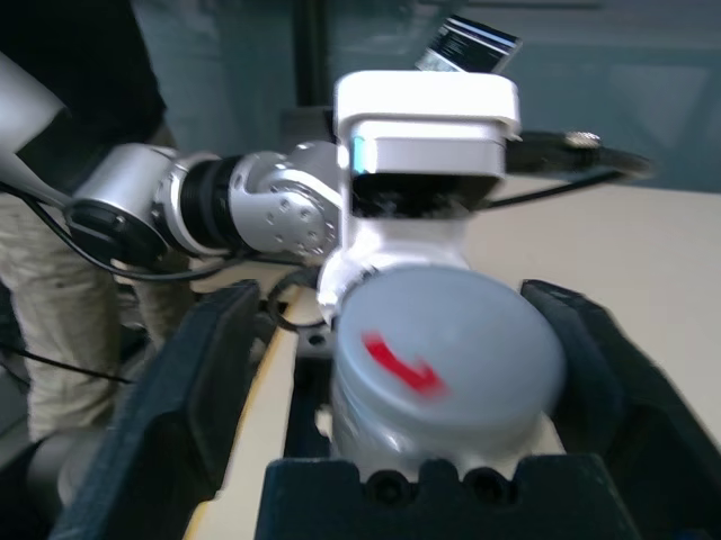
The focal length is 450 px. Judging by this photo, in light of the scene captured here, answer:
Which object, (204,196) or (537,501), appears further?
(204,196)

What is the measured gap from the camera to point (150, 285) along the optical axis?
860 mm

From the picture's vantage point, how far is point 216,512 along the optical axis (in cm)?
24.0

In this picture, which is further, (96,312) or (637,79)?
(637,79)

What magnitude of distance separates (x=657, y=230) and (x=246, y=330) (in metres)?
0.54

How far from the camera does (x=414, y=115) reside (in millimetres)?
146

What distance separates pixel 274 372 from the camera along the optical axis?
0.32 metres

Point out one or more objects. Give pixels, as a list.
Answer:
- grey cap (445,339)

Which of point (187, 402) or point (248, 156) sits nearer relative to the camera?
point (187, 402)

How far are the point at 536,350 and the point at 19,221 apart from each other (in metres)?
0.59

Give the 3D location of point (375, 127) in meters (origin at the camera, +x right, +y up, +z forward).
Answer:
(0.007, 0.047, 0.149)

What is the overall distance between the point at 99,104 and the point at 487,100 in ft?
1.65

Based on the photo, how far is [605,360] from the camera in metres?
0.08

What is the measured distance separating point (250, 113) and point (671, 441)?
108.4 cm

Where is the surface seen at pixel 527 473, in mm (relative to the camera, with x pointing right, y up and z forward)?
(24, -28, 60)

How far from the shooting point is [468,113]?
14.3 cm

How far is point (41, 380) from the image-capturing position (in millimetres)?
641

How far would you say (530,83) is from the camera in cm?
89.7
